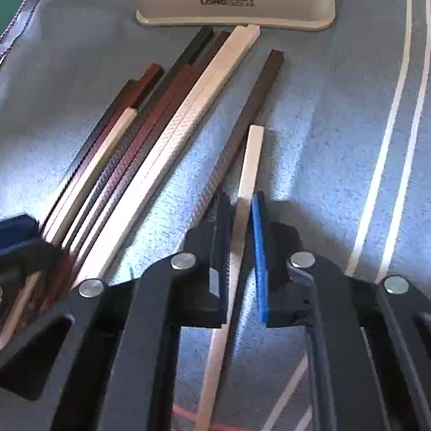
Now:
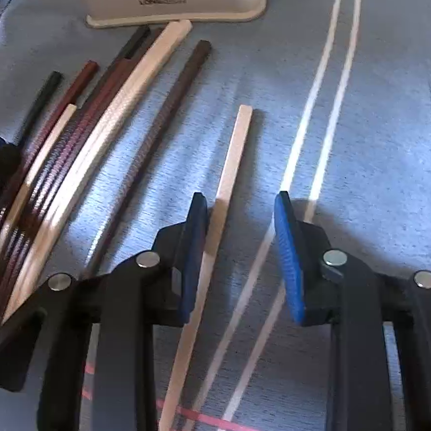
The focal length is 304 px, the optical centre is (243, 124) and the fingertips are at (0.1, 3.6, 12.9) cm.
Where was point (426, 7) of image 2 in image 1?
out of view
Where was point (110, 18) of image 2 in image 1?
[164, 17]
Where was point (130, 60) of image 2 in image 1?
[193, 65]
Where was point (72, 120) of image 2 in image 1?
[132, 125]
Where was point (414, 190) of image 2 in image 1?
out of view
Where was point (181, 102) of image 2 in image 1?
[256, 118]
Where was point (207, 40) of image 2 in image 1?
[280, 49]
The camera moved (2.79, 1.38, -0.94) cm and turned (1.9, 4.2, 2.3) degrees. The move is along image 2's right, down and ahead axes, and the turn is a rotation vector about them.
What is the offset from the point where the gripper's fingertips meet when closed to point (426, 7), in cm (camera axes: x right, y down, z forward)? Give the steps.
Same point in image 1: out of view, so can't triangulate
Depth ~ 17.0 cm
Right of the camera ~ 12.6 cm
Down from the camera ~ -8.1 cm
From the fingertips = (right, down, depth) - fingertips = (12.6, -8.1, 17.0) - (0.1, 3.6, 12.9) = (12.5, -11.7, 4.1) cm
Between the fingers? no
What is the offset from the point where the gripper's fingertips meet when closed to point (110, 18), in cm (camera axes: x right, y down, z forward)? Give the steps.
Same point in image 1: (164, 17)
Lens distortion: too large to triangulate
Depth ~ 19.8 cm
Right of the camera ~ -9.8 cm
Down from the camera ~ -7.8 cm
From the fingertips = (right, down, depth) - fingertips = (-9.8, -7.8, 19.8) - (0.1, 3.6, 12.9) = (-9.9, -11.4, 6.9) cm
Between the fingers? no
